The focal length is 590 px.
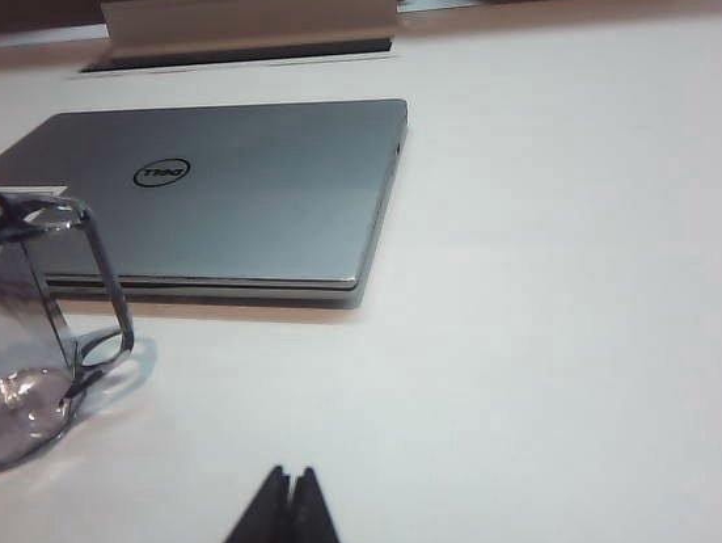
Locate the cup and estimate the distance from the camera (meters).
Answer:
(3, 328), 0.242 meters

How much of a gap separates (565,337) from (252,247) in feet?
0.563

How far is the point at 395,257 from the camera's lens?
34.3 centimetres

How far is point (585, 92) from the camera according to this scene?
488mm

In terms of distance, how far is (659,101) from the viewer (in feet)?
1.498

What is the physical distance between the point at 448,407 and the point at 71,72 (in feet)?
2.141

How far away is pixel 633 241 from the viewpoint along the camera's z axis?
330mm

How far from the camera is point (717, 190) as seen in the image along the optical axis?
1.173 ft

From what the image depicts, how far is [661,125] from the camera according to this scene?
1.406 ft

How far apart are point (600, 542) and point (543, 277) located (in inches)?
5.56

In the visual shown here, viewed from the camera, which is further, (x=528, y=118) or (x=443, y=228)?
(x=528, y=118)

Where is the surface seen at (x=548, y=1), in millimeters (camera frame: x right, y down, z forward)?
(216, -310, 688)

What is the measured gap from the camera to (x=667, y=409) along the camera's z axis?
24.4 centimetres

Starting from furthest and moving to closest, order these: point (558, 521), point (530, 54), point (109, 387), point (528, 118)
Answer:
point (530, 54) → point (528, 118) → point (109, 387) → point (558, 521)

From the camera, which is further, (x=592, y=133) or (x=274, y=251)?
(x=592, y=133)

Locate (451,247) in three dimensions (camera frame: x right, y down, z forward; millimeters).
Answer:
(52, -14, 345)

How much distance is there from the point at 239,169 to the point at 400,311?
0.564ft

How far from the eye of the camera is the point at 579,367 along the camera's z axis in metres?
0.265
